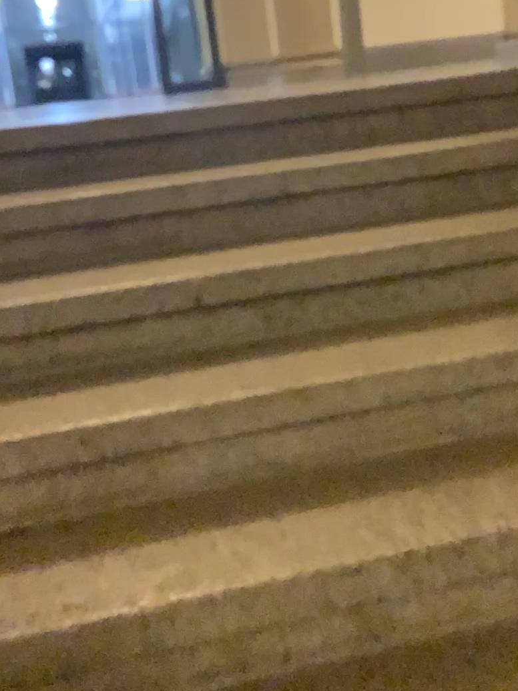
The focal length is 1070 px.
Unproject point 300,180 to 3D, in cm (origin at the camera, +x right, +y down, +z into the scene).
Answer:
(9, -38, 248)

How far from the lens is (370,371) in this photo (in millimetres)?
1834

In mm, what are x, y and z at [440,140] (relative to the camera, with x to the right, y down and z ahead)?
(442, -499, 2573)

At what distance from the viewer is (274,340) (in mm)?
2083

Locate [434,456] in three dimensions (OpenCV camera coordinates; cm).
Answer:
(30, 19, 183)

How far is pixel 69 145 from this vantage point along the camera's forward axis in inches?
103

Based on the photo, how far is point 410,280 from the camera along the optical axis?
2.17 metres

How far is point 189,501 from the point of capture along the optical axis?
1.78m

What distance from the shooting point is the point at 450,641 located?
5.07ft

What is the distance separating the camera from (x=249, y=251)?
7.30ft

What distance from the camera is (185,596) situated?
4.90 feet

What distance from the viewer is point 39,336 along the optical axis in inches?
81.1

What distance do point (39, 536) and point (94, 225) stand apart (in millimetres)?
859
